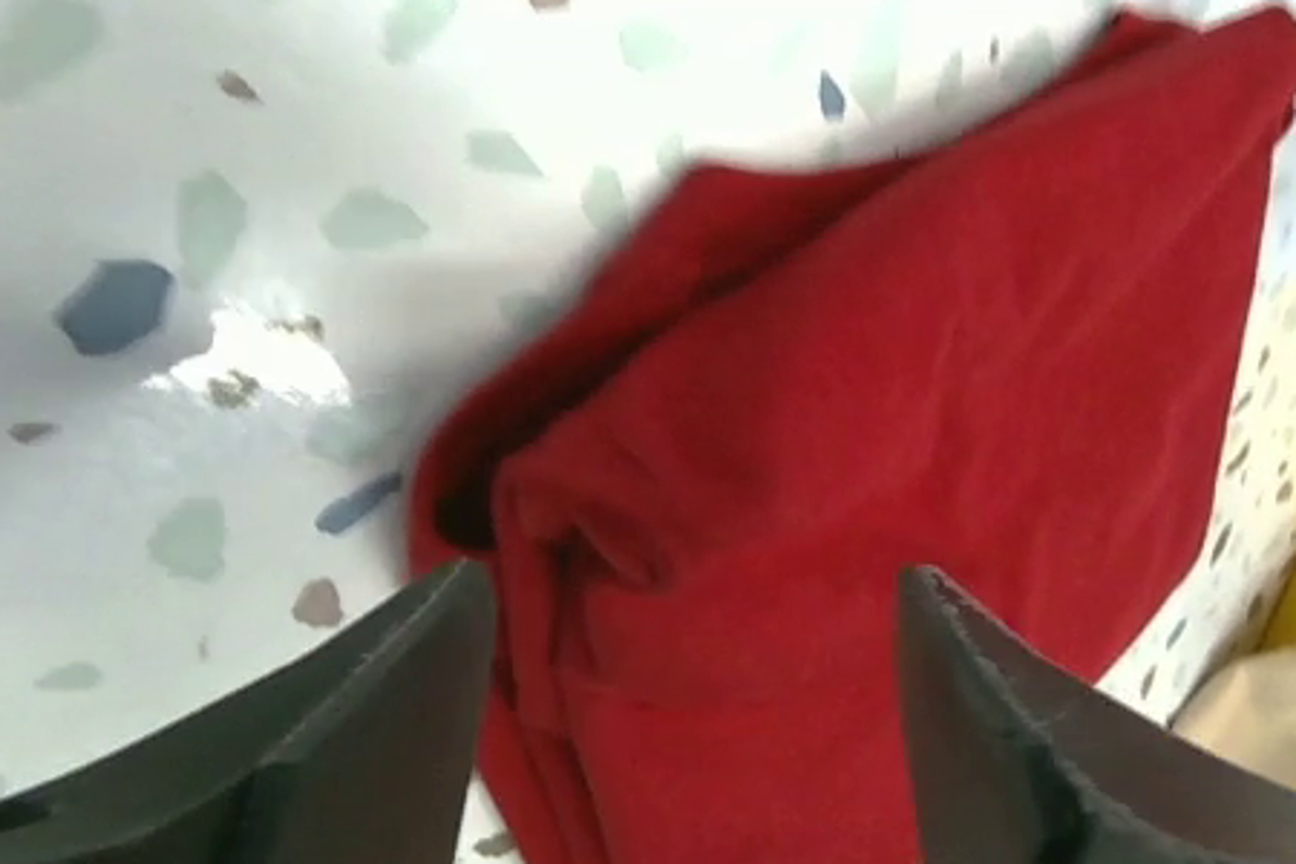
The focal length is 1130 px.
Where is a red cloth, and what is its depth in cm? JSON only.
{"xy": [951, 358], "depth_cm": 24.1}
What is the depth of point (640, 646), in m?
0.208
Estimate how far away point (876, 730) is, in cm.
28.6
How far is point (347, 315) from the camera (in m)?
0.179
